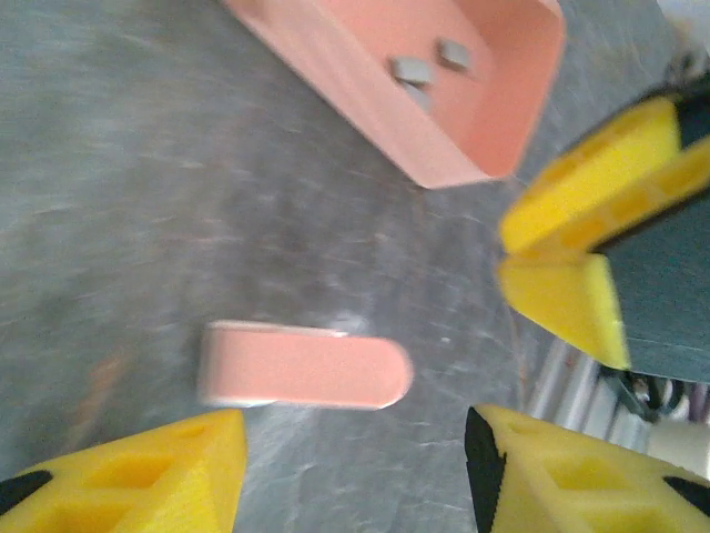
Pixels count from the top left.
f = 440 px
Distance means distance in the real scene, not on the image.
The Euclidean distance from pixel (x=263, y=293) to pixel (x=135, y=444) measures 10.4 cm.
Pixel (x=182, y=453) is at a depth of 7.1 cm.
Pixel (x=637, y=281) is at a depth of 9.7 cm.
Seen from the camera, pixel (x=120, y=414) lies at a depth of 14.5 cm.
